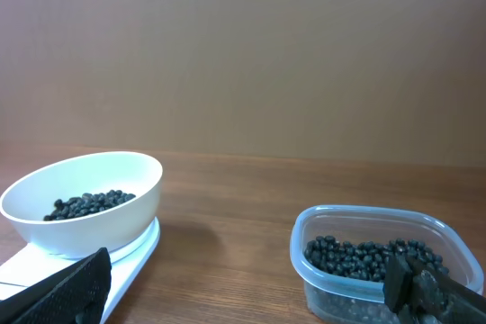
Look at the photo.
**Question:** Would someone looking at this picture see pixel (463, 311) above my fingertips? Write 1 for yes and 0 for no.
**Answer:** 0

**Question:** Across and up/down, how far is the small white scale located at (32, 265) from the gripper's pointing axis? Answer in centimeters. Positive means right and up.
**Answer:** [-24.7, -16.9]

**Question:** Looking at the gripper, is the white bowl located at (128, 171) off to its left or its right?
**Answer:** left

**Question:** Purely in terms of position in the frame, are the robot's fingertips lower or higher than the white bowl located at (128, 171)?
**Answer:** lower

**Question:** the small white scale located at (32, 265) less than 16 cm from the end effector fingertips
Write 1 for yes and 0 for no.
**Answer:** 0

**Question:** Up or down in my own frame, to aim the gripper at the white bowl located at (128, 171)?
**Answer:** down

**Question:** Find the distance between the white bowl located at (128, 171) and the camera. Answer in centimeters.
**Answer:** 41.1

